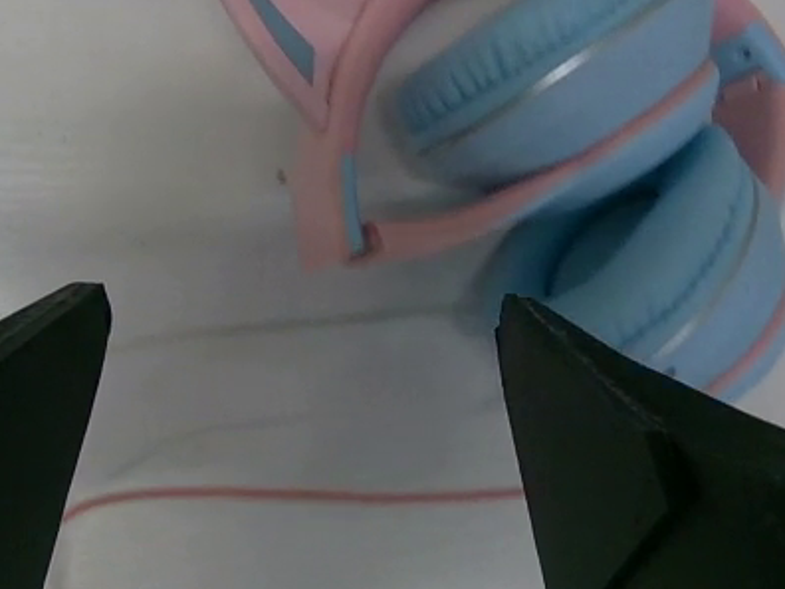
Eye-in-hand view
forward fingertip travel left to the headphones: 5.3 cm
gripper lateral delta to the headphones: right 7.2 cm
